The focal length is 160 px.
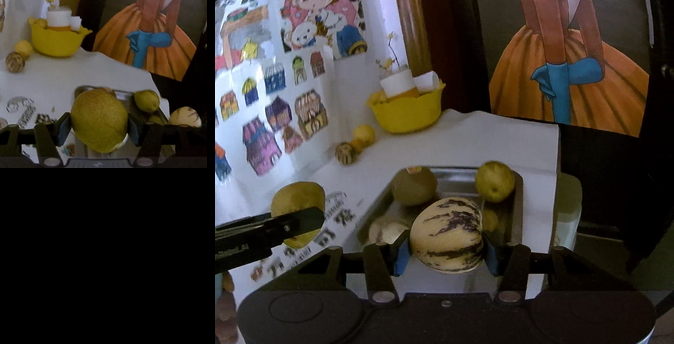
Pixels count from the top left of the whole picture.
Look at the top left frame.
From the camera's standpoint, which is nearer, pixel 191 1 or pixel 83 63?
pixel 83 63

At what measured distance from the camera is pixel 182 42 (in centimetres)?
81.0

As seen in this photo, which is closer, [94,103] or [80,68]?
[94,103]

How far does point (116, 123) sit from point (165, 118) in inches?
9.73

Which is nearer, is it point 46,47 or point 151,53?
point 46,47

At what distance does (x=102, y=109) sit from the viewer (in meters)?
0.126

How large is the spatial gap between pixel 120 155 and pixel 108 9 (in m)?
0.716

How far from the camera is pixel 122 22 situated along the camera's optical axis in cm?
78.0

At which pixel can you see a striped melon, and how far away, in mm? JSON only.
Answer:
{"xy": [15, 62], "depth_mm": 326}

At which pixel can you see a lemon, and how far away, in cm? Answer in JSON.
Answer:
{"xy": [23, 48], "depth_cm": 39.5}

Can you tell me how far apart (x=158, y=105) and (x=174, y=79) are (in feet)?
2.219

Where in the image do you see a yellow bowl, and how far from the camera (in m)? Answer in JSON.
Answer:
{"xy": [56, 42], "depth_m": 0.434}

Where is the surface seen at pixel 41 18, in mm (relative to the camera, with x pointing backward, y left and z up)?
(-468, 208, 217)

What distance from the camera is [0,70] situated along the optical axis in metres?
0.330

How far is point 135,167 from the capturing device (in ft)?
0.190

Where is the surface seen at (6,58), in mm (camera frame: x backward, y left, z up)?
(-326, 234, 60)

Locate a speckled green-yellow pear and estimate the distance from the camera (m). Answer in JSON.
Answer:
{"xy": [99, 120], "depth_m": 0.122}

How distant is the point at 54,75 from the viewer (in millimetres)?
397

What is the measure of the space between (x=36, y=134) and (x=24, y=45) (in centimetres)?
39.0

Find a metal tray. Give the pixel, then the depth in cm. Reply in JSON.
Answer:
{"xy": [125, 95], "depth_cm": 38.8}

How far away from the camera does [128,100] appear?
384mm

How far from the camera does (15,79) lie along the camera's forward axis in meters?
0.324
